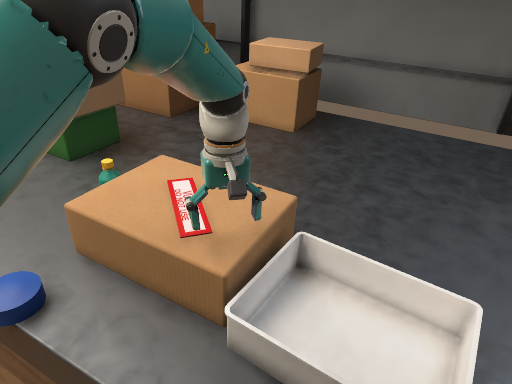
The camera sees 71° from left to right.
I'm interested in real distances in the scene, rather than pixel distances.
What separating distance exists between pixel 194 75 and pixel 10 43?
189 millimetres

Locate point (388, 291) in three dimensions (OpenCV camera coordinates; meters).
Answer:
(0.254, 0.191, 0.689)

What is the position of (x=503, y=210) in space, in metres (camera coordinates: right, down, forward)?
(0.716, 0.053, 1.039)

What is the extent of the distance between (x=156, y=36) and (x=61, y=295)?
609mm

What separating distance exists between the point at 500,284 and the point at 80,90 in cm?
88.2

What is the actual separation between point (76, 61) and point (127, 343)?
0.533 metres

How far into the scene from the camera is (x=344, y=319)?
67.1 cm

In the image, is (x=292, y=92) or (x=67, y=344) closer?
(x=67, y=344)

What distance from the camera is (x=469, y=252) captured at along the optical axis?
2.840ft

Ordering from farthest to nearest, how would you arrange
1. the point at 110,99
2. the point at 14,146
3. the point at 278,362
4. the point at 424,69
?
the point at 424,69 → the point at 110,99 → the point at 278,362 → the point at 14,146

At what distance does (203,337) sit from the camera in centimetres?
62.8

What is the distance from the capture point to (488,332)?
665mm

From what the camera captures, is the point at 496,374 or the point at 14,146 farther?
the point at 496,374

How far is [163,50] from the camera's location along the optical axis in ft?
0.940

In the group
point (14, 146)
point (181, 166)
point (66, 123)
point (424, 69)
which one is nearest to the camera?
point (14, 146)

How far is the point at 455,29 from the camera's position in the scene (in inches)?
59.42

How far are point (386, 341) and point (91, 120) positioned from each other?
1087 mm

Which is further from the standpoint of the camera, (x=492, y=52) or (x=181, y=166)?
(x=492, y=52)

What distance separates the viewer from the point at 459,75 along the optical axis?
157.3 centimetres

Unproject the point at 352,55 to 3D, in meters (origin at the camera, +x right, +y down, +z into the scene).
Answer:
(0.470, -0.664, 1.749)

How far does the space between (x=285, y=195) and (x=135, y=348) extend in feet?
1.381

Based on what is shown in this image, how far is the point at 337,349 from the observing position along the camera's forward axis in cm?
61.5

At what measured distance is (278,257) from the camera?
0.685m
